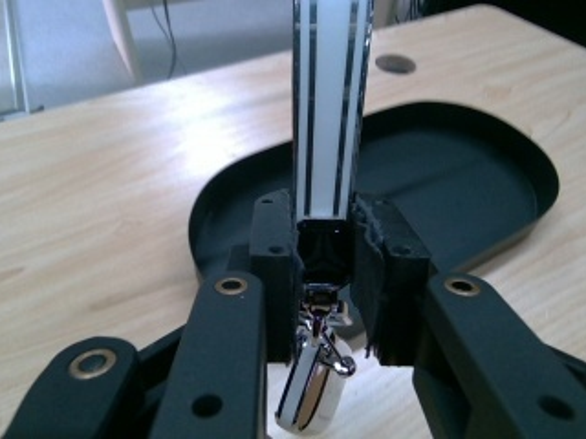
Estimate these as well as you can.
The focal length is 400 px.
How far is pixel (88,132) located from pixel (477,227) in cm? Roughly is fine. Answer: The distance is about 36 centimetres.
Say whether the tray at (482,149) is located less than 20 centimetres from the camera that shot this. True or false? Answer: False.
